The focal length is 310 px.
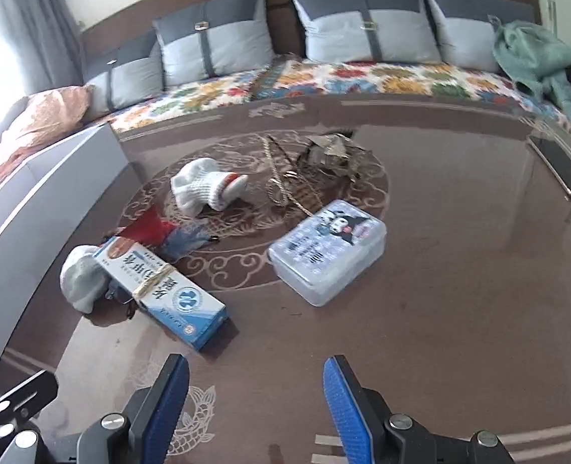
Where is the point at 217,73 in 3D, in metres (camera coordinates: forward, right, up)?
(1.273, -0.290, 0.744)

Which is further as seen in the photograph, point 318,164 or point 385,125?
point 385,125

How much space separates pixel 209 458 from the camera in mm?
161

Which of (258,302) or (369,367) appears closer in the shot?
(369,367)

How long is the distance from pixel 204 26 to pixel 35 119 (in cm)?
93.5

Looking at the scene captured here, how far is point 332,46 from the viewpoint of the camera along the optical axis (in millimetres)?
1113

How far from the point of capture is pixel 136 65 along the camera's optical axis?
4.210 feet

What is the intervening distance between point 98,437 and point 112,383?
7.88 inches

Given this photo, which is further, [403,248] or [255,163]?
[255,163]

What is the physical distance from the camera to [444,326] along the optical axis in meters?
0.210

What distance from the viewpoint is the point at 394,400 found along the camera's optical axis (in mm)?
176

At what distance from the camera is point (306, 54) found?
1289mm

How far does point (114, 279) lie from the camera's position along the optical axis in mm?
248

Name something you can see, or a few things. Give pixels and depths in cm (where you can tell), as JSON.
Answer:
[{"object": "pale grey cloth", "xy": [81, 282], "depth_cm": 26.1}, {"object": "white glove", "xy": [206, 187], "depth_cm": 34.0}, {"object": "phone", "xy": [563, 166]}, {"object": "long white cardboard box", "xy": [13, 259], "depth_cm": 29.2}, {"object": "clear plastic case", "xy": [329, 249]}, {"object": "blue-and-white carton", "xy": [168, 290], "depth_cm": 23.8}]

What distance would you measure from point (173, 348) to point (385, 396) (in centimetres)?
17.3

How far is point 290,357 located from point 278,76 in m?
1.097

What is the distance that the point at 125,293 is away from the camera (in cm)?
26.8

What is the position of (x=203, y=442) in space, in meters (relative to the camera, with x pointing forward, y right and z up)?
(0.171, -0.055, -0.144)
